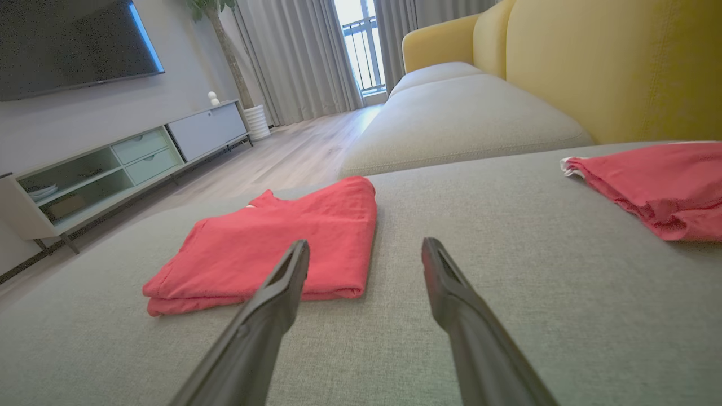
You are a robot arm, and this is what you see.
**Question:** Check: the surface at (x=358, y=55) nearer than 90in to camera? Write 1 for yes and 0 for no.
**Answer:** 0

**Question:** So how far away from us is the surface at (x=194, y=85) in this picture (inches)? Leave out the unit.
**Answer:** 111.5

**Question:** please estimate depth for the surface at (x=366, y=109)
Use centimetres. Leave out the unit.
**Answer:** 347.9

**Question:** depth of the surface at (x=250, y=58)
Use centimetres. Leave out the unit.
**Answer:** 361.8

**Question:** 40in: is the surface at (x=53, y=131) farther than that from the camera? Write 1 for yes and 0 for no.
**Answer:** 1

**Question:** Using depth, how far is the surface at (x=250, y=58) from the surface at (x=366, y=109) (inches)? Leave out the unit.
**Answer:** 66.9

